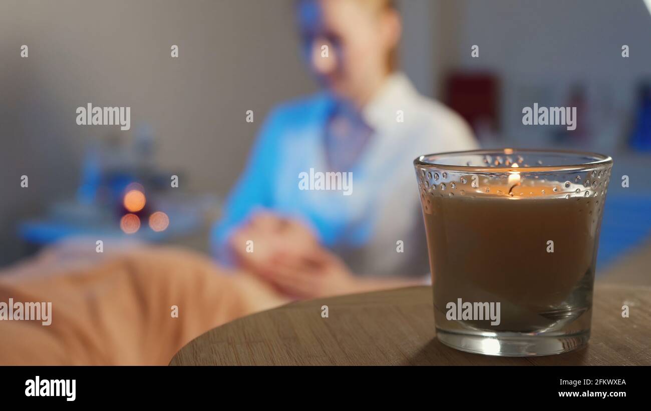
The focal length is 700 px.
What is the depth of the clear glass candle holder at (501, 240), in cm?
52.0
